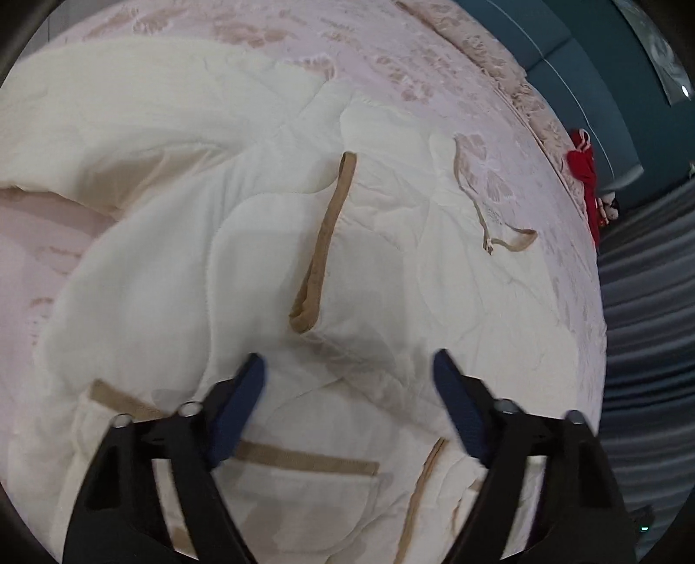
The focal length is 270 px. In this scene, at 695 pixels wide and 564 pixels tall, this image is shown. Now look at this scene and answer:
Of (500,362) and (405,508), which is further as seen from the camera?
(500,362)

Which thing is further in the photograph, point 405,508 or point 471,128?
point 471,128

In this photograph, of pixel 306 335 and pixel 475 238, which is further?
pixel 475 238

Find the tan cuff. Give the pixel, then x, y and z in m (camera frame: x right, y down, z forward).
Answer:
(321, 252), at (-0.015, -0.017, 0.149)

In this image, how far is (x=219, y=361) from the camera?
0.385 feet

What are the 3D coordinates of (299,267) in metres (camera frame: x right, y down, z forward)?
(-0.027, -0.009, 0.149)

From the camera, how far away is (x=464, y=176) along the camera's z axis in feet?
1.058

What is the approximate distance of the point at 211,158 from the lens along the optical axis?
146mm

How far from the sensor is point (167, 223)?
4.39 inches

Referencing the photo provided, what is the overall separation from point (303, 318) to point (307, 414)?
5.5cm

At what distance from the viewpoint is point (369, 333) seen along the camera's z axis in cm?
16.6

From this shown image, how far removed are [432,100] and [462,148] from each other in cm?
10.2

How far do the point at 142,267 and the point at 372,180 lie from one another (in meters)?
0.170

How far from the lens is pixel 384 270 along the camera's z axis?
18.3cm

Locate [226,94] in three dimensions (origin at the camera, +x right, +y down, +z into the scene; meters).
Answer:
(-0.106, -0.165, 0.174)

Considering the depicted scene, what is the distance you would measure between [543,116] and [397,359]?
4.186ft

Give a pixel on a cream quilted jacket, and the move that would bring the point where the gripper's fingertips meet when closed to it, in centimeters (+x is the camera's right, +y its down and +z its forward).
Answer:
(261,270), offset (-4.5, -4.1, 0.7)

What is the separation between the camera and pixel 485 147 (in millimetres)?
402

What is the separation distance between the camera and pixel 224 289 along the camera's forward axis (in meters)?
0.125
